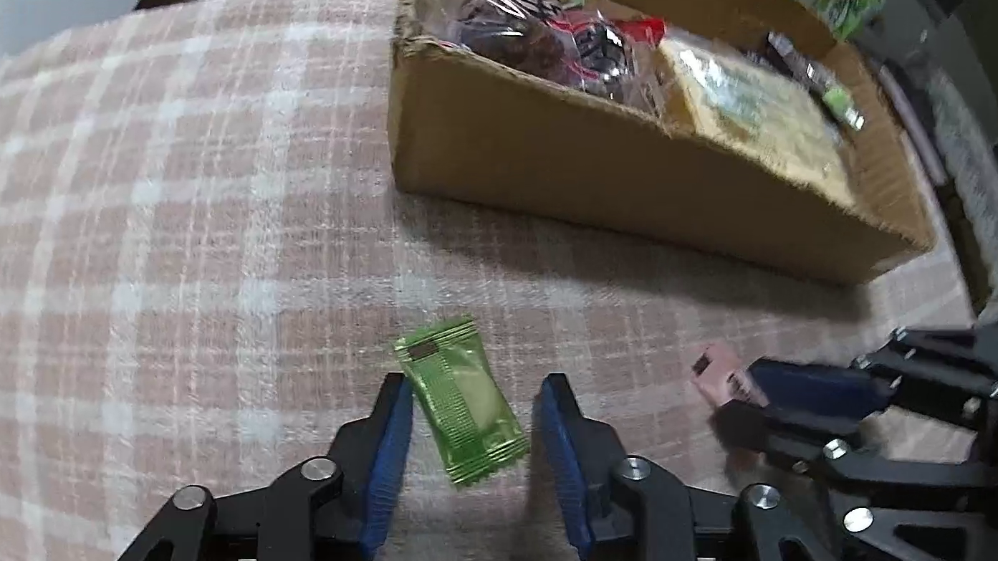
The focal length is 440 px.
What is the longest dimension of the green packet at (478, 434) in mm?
About 45 mm.
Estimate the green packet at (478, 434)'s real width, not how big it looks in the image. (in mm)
About 21 mm.
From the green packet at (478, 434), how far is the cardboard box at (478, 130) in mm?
About 81 mm.
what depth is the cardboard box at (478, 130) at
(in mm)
About 103 mm.
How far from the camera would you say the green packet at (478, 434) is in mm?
About 118 mm.
